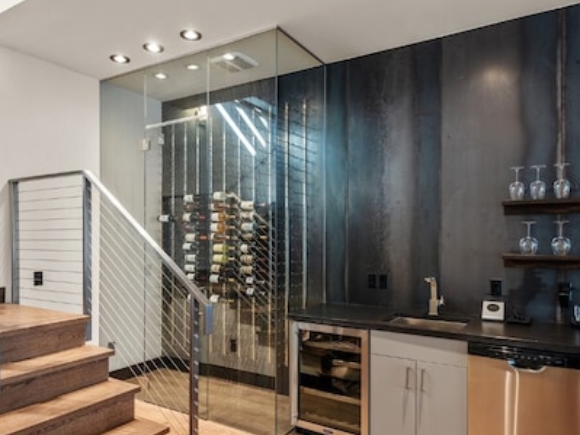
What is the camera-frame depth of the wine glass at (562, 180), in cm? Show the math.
Edges: (561, 162), (561, 199)
True size across the view ≈ 22.9 cm
Apparent size = 199 - 162 = 37 px
Focal length ≈ 440 px
Distance from the camera = focal length · true size / apparent size = 440 · 22.9 / 37 = 272.3 cm
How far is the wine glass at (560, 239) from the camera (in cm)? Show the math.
Edges: (560, 219), (560, 256)
True size across the view ≈ 23.1 cm
Apparent size = 256 - 219 = 37 px
Distance from the camera = focal length · true size / apparent size = 440 · 23.1 / 37 = 274.7 cm
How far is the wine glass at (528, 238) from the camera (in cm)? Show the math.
Edges: (528, 220), (528, 254)
True size across the view ≈ 22.4 cm
Apparent size = 254 - 220 = 34 px
Distance from the camera = focal length · true size / apparent size = 440 · 22.4 / 34 = 289.9 cm
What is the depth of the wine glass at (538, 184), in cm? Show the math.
Edges: (537, 164), (537, 199)
True size across the view ≈ 22.6 cm
Apparent size = 199 - 164 = 35 px
Distance from the camera = focal length · true size / apparent size = 440 · 22.6 / 35 = 284.1 cm
